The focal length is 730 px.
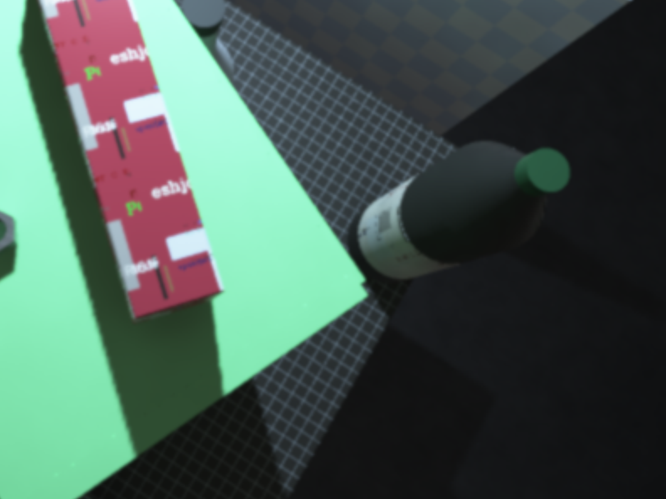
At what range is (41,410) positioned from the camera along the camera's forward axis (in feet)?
1.044

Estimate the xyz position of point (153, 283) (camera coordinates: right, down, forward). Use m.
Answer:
(-0.074, 0.014, 0.298)

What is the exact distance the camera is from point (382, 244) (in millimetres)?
713

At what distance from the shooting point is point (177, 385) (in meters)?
0.337

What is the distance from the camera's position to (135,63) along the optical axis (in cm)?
30.9

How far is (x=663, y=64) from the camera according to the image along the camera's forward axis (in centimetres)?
181.2

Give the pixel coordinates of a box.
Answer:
(118, 115)

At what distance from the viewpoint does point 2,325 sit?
0.318m

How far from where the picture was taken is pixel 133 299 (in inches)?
11.58

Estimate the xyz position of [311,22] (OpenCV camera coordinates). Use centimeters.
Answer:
(-3.3, -33.6, 108.3)

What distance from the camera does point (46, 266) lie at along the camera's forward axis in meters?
0.328
